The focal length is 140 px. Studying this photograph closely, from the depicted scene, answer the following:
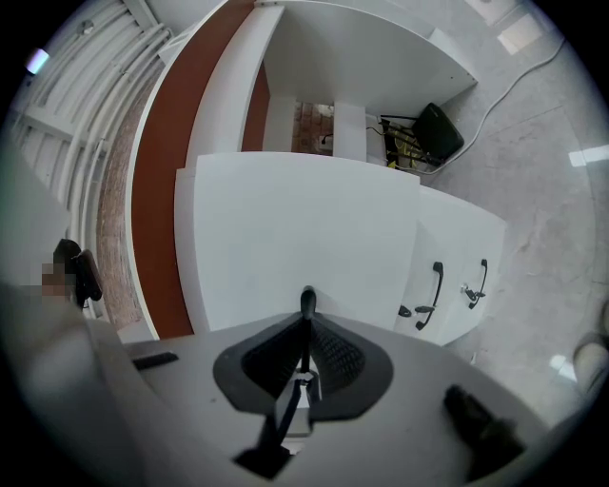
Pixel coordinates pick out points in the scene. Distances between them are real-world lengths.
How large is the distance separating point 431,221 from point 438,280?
3.69 inches

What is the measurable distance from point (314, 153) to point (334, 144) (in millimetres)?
238

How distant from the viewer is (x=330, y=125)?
73.2 centimetres

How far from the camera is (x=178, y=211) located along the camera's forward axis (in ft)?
0.472

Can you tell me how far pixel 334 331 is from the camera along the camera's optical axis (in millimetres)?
70

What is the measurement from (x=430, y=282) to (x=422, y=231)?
0.080 m

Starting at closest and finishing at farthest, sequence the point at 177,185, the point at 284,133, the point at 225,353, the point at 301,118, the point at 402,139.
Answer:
the point at 225,353 < the point at 177,185 < the point at 402,139 < the point at 284,133 < the point at 301,118

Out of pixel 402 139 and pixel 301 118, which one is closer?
pixel 402 139

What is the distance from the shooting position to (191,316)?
0.165 m

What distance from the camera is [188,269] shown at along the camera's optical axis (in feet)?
0.507

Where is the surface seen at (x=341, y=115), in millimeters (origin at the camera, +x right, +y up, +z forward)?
(153, 571, 519)

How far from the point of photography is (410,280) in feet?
0.548

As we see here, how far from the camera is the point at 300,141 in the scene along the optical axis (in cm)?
73.4

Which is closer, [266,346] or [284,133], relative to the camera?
[266,346]

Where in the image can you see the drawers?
(458, 256)

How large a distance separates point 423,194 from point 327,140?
0.769 metres

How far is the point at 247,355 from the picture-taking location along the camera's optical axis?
4.7cm

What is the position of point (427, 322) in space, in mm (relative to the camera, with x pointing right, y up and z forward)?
(192, -130, 171)
